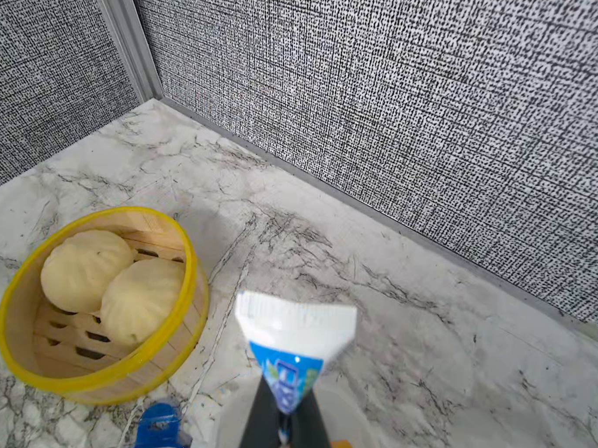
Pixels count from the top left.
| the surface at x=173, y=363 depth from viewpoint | 26 centimetres |
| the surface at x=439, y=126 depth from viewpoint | 29 centimetres |
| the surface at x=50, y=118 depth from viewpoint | 48 centimetres |
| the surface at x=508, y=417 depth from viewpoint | 26 centimetres |
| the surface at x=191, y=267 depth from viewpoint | 26 centimetres |
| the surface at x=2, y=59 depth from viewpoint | 40 centimetres |
